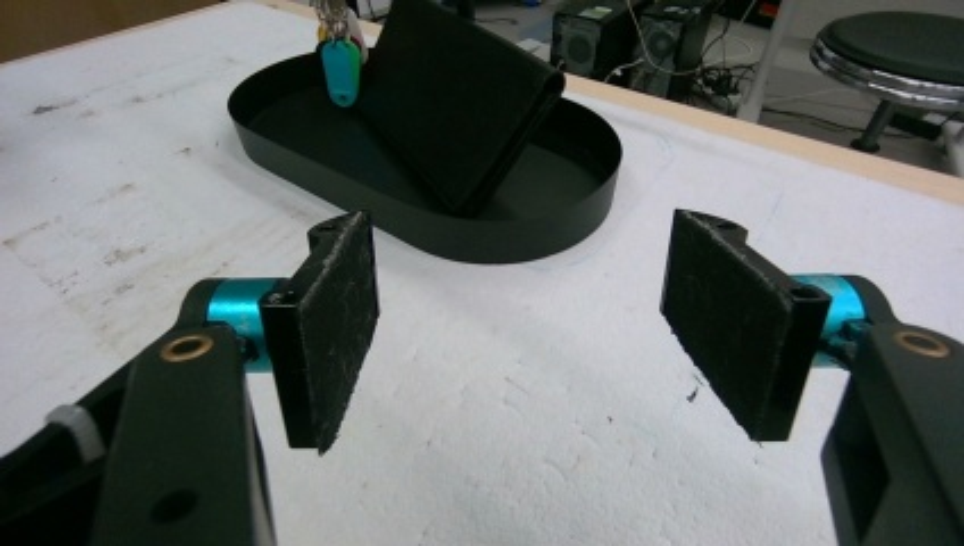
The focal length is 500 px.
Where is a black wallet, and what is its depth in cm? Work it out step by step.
Position in the image: (460, 94)
Opposite edges: (402, 159), (487, 32)
Apparent size = sqrt((487 - 402)^2 + (159 - 32)^2) = 153 px
Physical size: about 9.4 cm
Depth = focal length * physical size / apparent size = 500 * 9.4 / 153 = 30.7 cm
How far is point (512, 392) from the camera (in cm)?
21.0
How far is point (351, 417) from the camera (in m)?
0.202
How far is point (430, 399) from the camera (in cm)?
20.8
